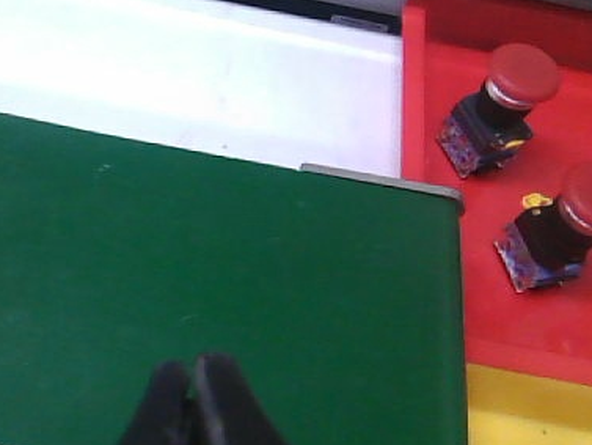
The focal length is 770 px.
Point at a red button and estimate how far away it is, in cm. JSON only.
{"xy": [525, 73], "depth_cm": 39.3}
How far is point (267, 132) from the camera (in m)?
0.457
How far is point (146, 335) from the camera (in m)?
0.309
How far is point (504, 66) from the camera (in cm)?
39.5
